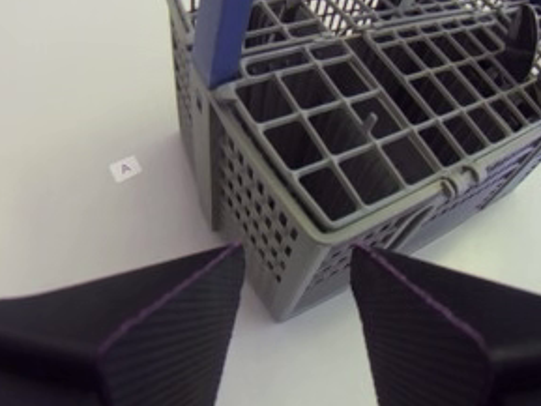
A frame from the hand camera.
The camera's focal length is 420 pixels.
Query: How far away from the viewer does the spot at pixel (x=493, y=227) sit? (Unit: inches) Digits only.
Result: 10.5
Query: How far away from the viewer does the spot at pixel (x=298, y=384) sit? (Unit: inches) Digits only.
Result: 8.2
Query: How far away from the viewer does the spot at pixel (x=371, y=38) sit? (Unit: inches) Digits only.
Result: 6.5
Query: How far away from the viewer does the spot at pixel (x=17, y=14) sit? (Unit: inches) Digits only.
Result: 12.5
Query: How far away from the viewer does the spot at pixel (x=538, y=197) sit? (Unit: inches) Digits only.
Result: 11.1
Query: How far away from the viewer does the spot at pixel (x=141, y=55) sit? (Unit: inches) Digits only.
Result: 12.1
